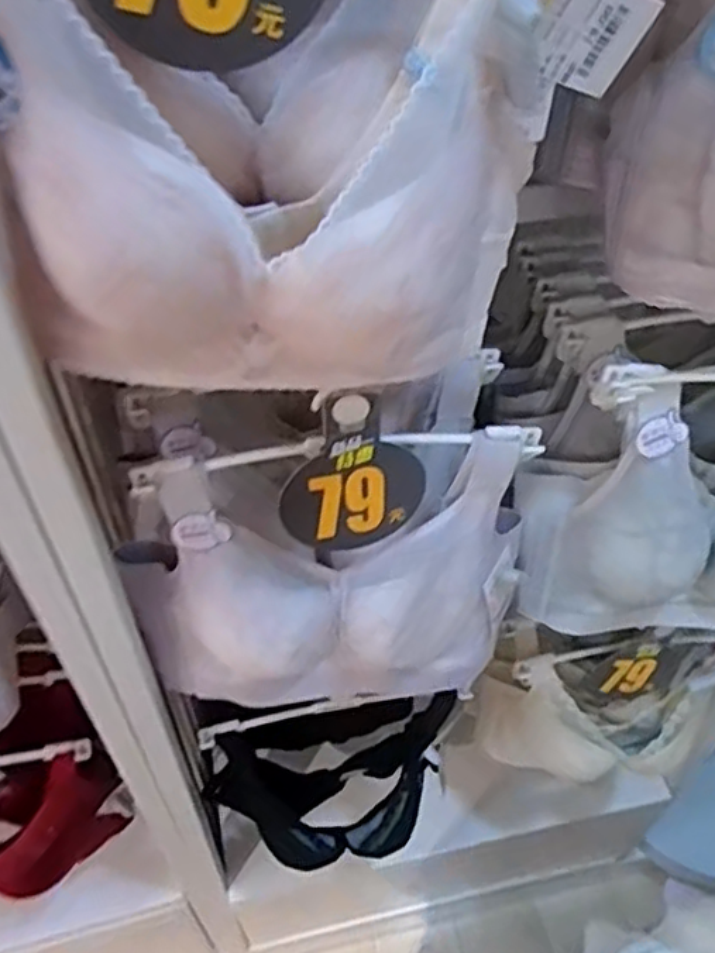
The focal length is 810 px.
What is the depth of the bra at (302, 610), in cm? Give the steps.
Edge pixels: (122, 584), (519, 533)
Real span ≈ 31.0 cm
Span in the image = √((519 − 122)² + (584 − 533)²) = 400 px
Depth = focal length × real span ÷ span in the image = 810 × 31.0 ÷ 400 = 62.8 cm
